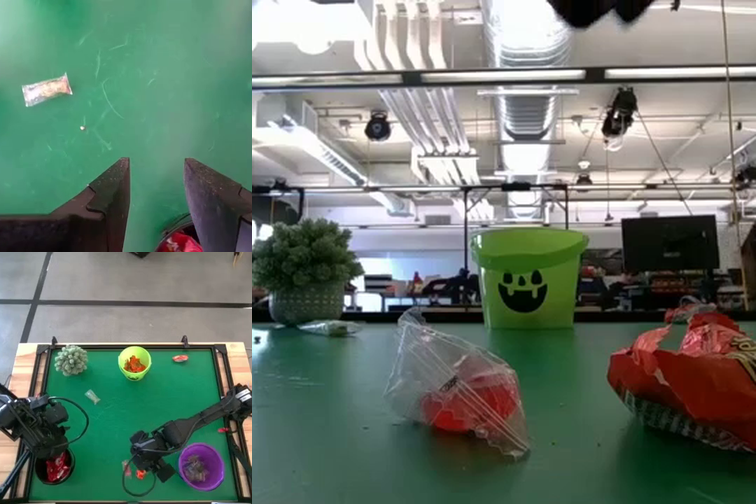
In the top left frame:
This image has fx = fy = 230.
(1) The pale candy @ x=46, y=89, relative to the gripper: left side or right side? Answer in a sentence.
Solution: In this image, the pale candy @ x=46, y=89 sits on the gripper's left.
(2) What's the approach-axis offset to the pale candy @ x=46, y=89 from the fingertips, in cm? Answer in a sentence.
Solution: Along the gripper's pointing direction, the pale candy @ x=46, y=89 lies ahead of the fingertips by 27.1 cm.
